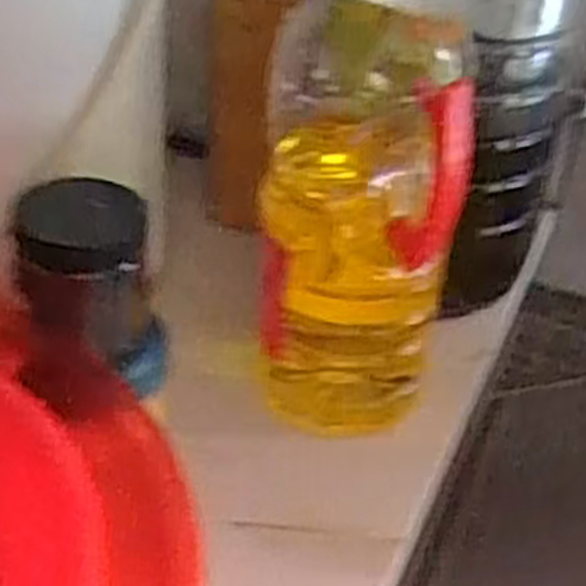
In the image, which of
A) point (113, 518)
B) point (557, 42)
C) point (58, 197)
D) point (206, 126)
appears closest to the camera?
point (113, 518)

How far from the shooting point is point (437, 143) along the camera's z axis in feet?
1.68

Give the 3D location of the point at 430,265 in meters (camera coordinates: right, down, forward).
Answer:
(0.070, -0.014, 0.551)

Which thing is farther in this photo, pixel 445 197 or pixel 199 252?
pixel 199 252

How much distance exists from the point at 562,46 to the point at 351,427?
24.9 cm

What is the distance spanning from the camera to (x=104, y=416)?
19.07 inches

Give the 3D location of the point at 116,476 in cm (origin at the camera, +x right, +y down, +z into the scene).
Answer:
(-7.4, 7.7, 45.5)

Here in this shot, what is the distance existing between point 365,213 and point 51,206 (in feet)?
0.51

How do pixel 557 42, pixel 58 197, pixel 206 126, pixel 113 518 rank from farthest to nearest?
pixel 206 126 → pixel 557 42 → pixel 58 197 → pixel 113 518

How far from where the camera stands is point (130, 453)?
0.46m

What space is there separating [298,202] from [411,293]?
7.7cm

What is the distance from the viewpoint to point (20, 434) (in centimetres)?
46.8

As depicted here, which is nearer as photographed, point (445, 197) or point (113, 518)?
point (113, 518)

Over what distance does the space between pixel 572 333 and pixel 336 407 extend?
11.89 inches

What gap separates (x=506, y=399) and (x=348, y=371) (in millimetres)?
216

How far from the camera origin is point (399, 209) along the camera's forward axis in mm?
543

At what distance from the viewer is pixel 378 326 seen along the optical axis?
57.3 centimetres

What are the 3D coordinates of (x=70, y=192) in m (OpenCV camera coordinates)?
(-0.107, -0.048, 0.524)

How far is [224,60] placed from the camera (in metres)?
0.72

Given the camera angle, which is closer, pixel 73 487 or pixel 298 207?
pixel 73 487

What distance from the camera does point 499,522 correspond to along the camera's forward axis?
28.06 inches

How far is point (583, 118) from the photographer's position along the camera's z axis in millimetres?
758

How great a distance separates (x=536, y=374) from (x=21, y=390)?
44.1cm
